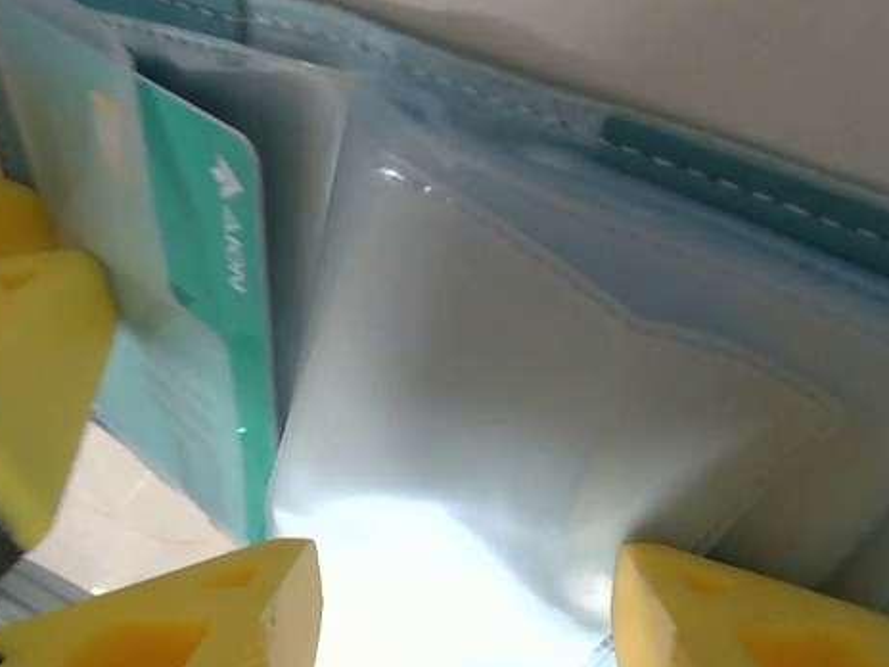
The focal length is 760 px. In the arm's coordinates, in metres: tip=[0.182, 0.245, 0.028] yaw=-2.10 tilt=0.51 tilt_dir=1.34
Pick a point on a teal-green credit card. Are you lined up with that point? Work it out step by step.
Teal-green credit card: pixel (215, 326)
Spot straight below the gripper: (492, 535)
Offset right in the picture ≈ -0.044 m
Offset up in the picture ≈ 0.018 m
Picture right, in the arm's axes = (cos(yaw), sin(yaw)) = (cos(-2.10), sin(-2.10)) = (-0.505, -0.863)
Picture up, in the arm's axes = (-sin(yaw), cos(yaw)) = (0.863, -0.505)
Move = offset right * picture right + offset up * picture up = -0.044 * (-0.505, -0.863) + 0.018 * (0.863, -0.505) = (0.038, 0.029) m
New position = tip + move = (0.182, 0.245) + (0.038, 0.029) = (0.220, 0.274) m
Length of the move = sqrt(0.038^2 + 0.029^2) = 0.048 m
Lined up (within 0.02 m)? 0.048 >= 0.02, so no
